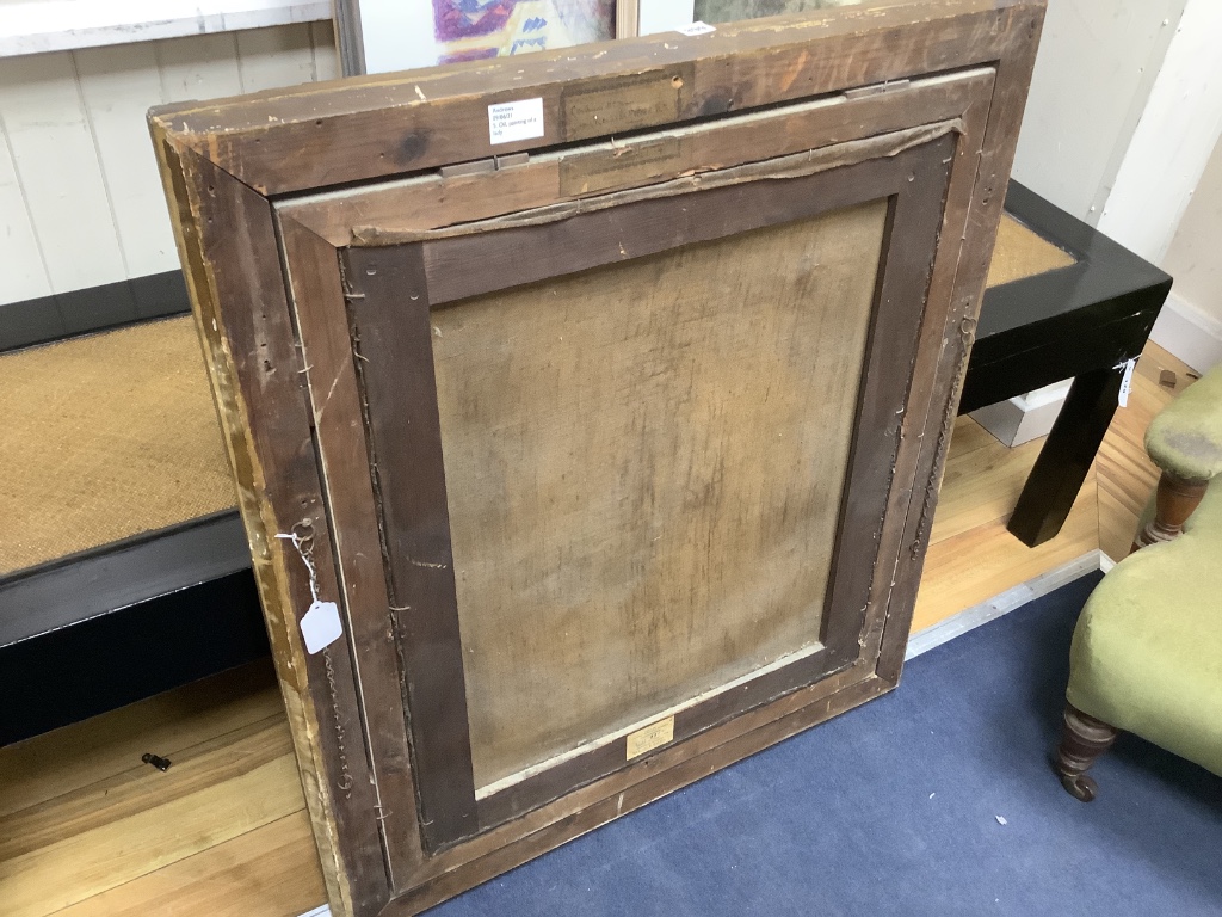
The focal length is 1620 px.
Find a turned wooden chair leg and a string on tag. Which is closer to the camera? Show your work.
Turned wooden chair leg: at (1080, 751), depth: about 215.2 cm
String on tag: at (304, 551), depth: about 164.8 cm
Comparison: 164.8 < 215.2
Answer: string on tag
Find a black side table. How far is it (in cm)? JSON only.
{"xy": [1062, 346], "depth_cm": 219.8}
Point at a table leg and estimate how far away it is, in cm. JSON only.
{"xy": [1066, 456], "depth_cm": 244.1}
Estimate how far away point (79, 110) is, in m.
2.07
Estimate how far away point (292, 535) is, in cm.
163.4
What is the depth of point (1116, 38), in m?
2.31
